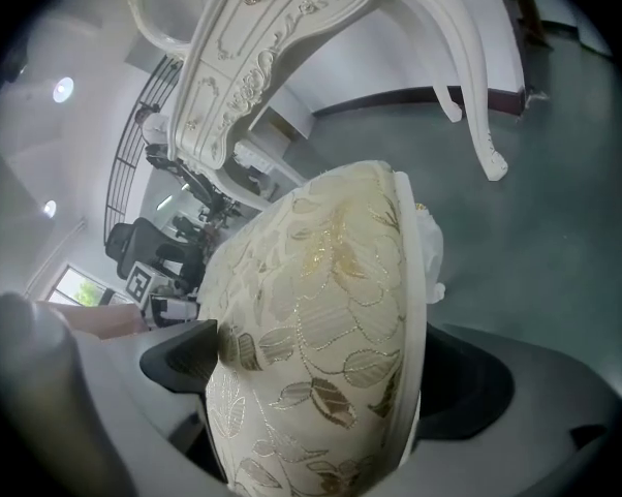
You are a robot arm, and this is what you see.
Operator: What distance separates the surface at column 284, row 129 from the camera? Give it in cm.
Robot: 199.1 centimeters
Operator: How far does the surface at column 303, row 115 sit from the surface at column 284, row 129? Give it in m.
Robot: 0.505 meters
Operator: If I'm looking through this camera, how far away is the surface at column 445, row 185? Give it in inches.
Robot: 15.1 inches
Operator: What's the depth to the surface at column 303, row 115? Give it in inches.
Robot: 62.9 inches
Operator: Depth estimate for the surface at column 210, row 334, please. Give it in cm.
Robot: 8.7 centimeters
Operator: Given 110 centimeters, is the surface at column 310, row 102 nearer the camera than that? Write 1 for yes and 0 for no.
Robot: 0
